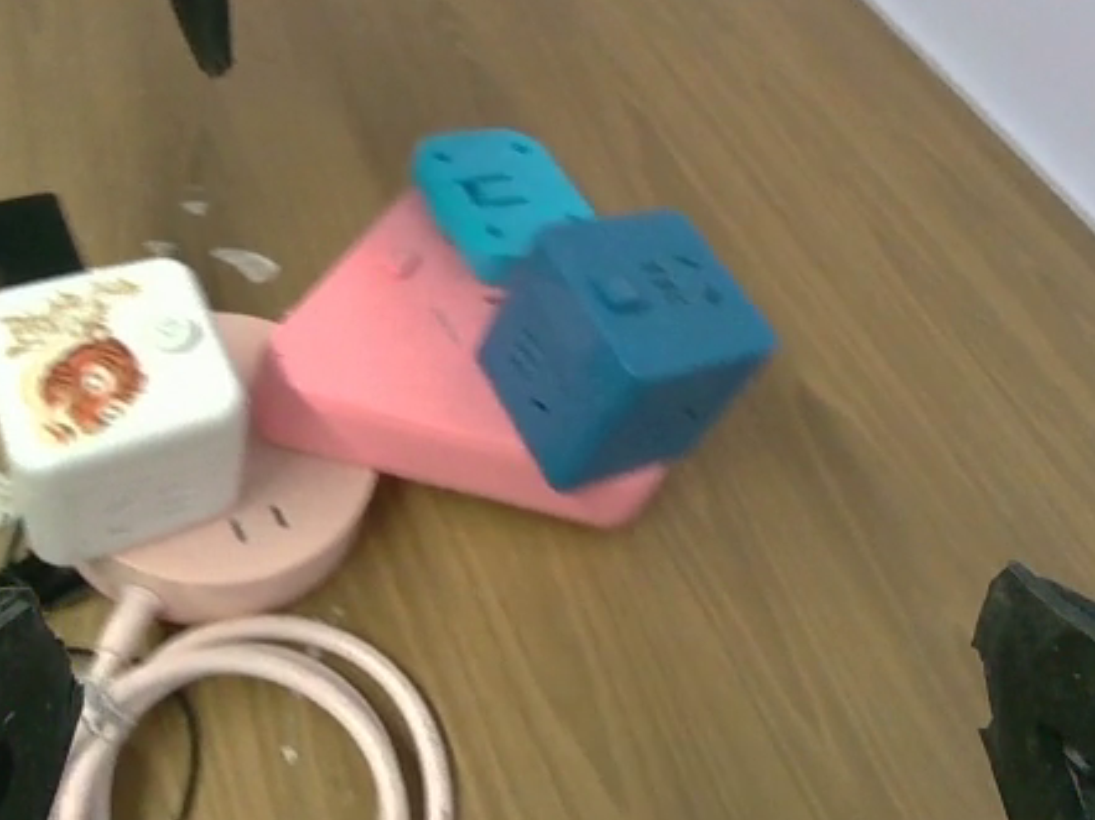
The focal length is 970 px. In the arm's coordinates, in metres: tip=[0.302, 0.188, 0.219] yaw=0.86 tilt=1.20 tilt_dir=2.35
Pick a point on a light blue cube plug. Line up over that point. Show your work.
Light blue cube plug: pixel (504, 184)
Spot straight below the gripper: below the image
Error right in the image ~ 0.023 m
Error up in the image ~ 0.235 m
Image right, in the arm's axes = (cos(yaw), sin(yaw)) = (cos(0.86), sin(0.86)) = (0.652, 0.758)
Image up, in the arm's axes = (-sin(yaw), cos(yaw)) = (-0.758, 0.652)
Move = error right * image right + error up * image up = 0.023 * (0.652, 0.758) + 0.235 * (-0.758, 0.652) = (-0.163, 0.171) m
Goal = tip + move = (0.302, 0.188) + (-0.163, 0.171) = (0.139, 0.359) m
Length of the move = sqrt((-0.163)**2 + 0.171**2) = 0.236 m
Lined up to begin with (within 0.02 m)? 0.236 >= 0.02, so no
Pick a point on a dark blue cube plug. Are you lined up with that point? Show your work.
Dark blue cube plug: pixel (628, 345)
Spot straight below the gripper: below the image
Error right in the image ~ 0.050 m
Error up in the image ~ 0.129 m
Image right, in the arm's axes = (cos(yaw), sin(yaw)) = (cos(0.86), sin(0.86)) = (0.652, 0.758)
Image up, in the arm's axes = (-sin(yaw), cos(yaw)) = (-0.758, 0.652)
Move = error right * image right + error up * image up = 0.050 * (0.652, 0.758) + 0.129 * (-0.758, 0.652) = (-0.065, 0.122) m
Goal = tip + move = (0.302, 0.188) + (-0.065, 0.122) = (0.237, 0.310) m
Length of the move = sqrt((-0.065)**2 + 0.122**2) = 0.138 m
Lined up (within 0.02 m)? 0.138 >= 0.02, so no
